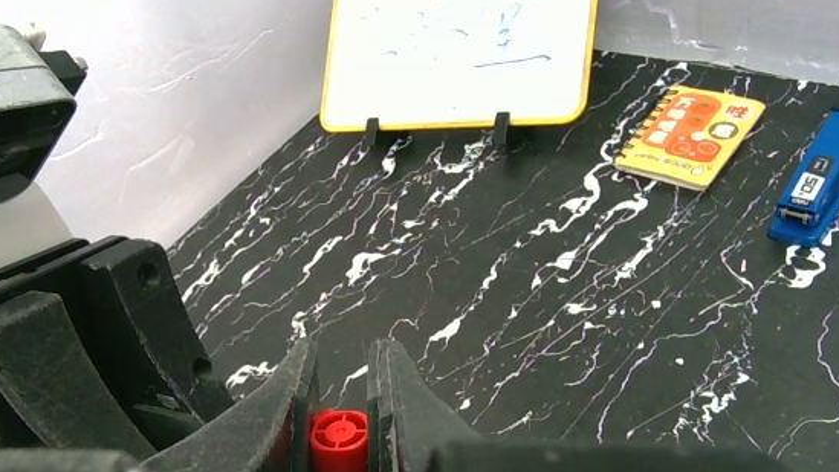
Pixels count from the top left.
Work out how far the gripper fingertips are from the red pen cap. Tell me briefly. The separation between the fingertips and the red pen cap measures 3.4 cm.
